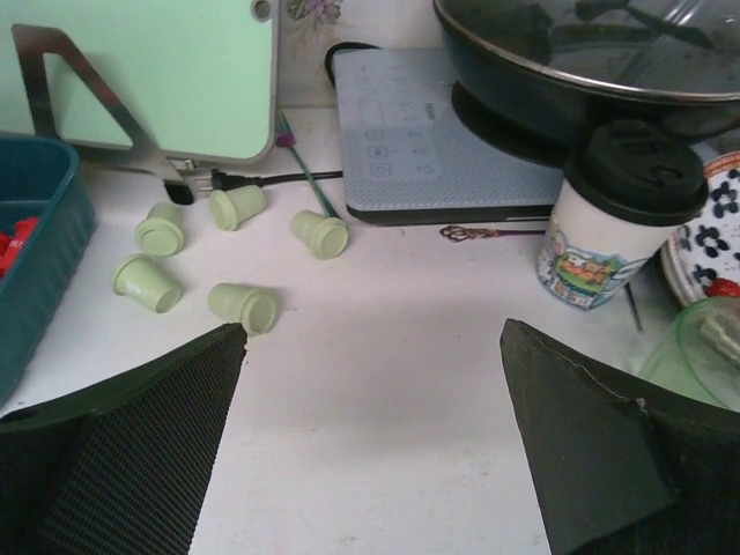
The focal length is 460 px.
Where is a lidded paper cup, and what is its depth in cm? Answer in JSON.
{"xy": [607, 220], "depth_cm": 28.7}
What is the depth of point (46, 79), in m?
0.351
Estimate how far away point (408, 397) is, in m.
0.307
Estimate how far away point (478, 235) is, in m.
0.408
